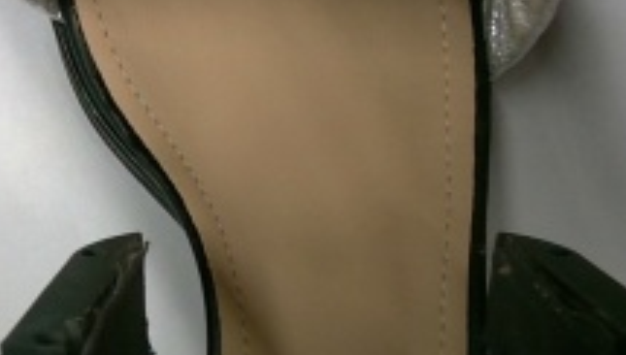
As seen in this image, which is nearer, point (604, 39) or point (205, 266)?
point (205, 266)

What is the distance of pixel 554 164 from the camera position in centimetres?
14.3

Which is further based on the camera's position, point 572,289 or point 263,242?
point 263,242

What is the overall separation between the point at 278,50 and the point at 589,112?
0.071 metres

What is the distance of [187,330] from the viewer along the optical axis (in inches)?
5.42

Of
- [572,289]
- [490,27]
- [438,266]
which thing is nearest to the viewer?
[572,289]

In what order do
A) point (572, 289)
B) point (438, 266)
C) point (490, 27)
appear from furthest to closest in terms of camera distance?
point (490, 27)
point (438, 266)
point (572, 289)

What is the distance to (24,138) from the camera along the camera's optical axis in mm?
137

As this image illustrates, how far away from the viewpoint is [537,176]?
14.3 cm

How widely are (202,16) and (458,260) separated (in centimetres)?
6.5

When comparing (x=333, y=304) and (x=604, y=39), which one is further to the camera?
(x=604, y=39)

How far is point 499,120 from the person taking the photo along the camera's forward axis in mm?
143

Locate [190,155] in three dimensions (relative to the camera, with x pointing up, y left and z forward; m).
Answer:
(0.004, 0.023, 0.118)

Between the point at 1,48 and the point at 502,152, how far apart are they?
0.112 m

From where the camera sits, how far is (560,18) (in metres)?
0.144

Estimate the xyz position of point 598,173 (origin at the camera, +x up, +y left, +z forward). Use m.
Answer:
(0.001, -0.062, 0.143)

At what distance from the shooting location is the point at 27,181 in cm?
13.6

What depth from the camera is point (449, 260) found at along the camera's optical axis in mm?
102

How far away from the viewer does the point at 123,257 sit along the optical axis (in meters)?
0.088

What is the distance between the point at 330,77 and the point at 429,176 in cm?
2.6

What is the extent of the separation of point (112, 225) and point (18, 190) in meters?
0.022

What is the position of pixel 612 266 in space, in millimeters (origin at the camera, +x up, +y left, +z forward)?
(-20, -65, 143)
